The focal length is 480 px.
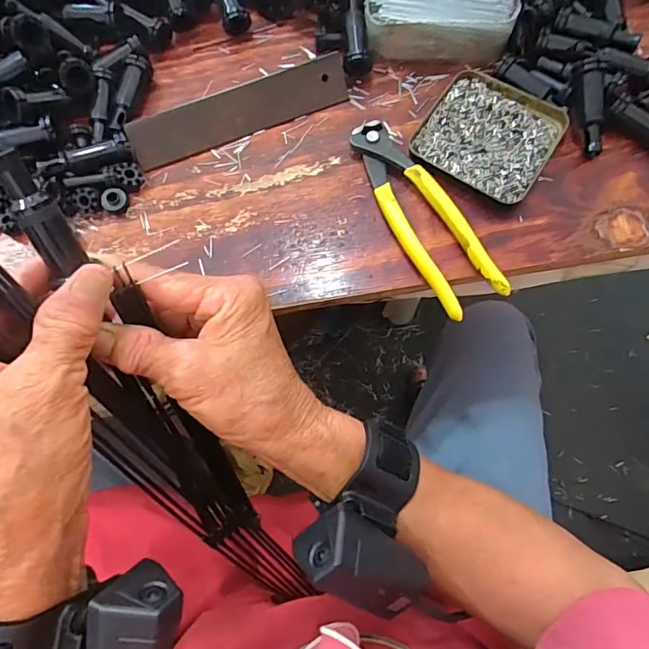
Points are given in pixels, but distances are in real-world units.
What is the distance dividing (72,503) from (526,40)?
1.435 ft

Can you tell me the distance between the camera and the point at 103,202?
36.0 cm

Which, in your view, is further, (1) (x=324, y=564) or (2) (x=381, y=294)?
(2) (x=381, y=294)

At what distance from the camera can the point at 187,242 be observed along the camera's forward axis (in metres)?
0.36

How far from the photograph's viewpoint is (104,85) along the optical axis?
15.11 inches

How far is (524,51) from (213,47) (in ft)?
0.85

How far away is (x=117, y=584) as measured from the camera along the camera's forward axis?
201 mm

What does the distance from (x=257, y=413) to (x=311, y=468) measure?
1.72 inches

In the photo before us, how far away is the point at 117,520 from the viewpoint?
1.547 ft

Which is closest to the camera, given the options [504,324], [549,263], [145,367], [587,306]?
[145,367]

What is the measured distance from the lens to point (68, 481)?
0.19m

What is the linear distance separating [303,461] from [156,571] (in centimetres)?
8.2

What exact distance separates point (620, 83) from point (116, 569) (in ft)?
1.97

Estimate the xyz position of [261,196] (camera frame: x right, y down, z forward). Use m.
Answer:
(-0.049, -0.099, 0.369)

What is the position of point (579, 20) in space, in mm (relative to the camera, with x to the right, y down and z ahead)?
(201, -240, 377)

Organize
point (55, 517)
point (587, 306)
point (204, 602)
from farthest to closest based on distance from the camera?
point (587, 306), point (204, 602), point (55, 517)

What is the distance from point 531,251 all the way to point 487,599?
228 millimetres

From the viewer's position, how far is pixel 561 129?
36.2 cm

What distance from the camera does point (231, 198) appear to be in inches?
14.56

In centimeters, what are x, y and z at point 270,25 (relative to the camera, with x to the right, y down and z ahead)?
(-4.7, -26.3, 42.0)

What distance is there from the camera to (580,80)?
0.35 metres

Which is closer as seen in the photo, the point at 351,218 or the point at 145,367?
the point at 145,367

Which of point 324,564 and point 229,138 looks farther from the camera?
point 229,138
